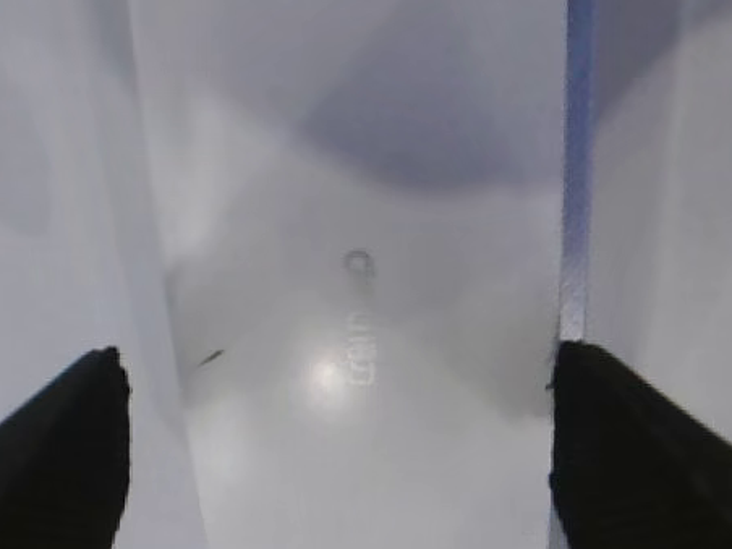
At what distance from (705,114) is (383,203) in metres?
0.08

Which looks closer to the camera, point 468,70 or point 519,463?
point 468,70

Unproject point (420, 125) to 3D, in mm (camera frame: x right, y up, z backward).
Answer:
(8, 21, -112)

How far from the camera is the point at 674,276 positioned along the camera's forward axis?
167 mm

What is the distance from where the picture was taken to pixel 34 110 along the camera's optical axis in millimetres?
145

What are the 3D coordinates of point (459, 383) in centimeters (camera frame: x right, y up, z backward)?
(1.5, -1.7, -12.8)

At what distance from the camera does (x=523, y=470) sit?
0.14m

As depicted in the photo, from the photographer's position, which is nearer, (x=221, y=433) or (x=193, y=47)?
(x=193, y=47)

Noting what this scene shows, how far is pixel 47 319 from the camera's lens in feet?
0.53

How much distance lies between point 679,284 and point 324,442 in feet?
0.28

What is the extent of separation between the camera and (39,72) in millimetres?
142

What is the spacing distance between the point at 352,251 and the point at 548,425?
1.74 inches

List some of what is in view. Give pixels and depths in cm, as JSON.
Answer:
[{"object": "white eraser", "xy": [348, 195], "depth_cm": 11.5}]

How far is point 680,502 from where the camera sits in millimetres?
83

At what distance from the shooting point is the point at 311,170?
0.375ft

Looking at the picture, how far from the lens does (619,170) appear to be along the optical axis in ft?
0.52

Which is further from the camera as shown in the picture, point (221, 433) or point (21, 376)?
point (21, 376)

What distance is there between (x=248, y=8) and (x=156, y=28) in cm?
1.3
